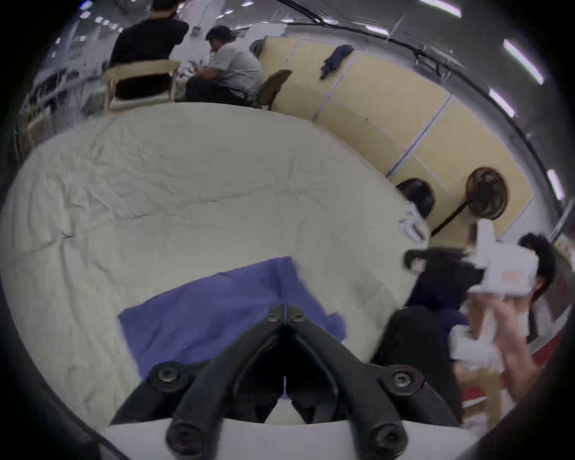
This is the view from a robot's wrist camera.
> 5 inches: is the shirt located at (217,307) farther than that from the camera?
yes
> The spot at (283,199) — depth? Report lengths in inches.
around 16.2 inches
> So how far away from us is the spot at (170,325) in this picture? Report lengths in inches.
around 6.6 inches
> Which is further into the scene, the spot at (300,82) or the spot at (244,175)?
the spot at (300,82)
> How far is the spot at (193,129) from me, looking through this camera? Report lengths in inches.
around 18.3 inches
